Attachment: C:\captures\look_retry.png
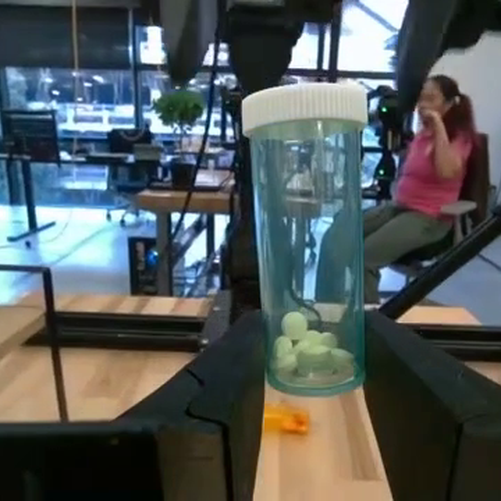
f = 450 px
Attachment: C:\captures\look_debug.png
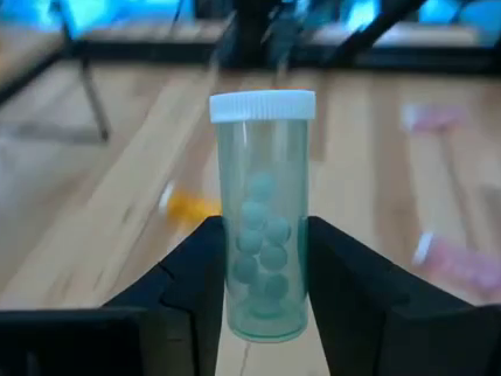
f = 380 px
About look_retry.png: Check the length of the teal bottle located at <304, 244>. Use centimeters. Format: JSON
{"value_cm": 6.7}
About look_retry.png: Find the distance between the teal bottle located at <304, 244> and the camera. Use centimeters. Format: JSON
{"value_cm": 9.9}
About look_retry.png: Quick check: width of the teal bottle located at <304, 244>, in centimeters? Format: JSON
{"value_cm": 2.4}
